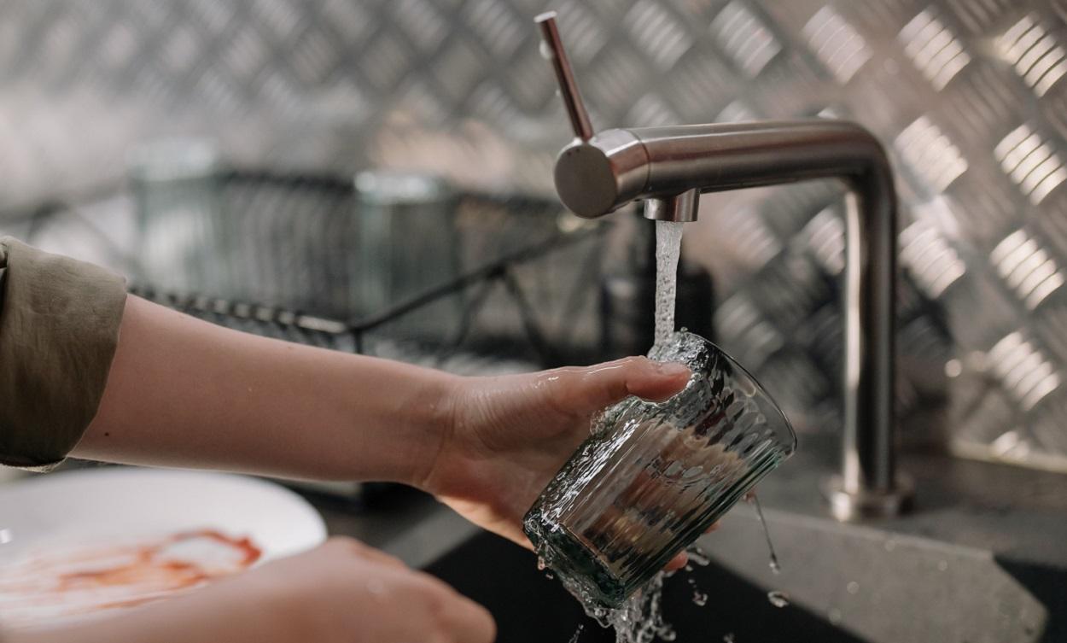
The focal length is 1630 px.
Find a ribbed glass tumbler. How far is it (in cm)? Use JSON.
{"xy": [657, 476], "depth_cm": 51.8}
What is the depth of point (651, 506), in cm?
51.8
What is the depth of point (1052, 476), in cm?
73.1
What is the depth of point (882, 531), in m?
0.686
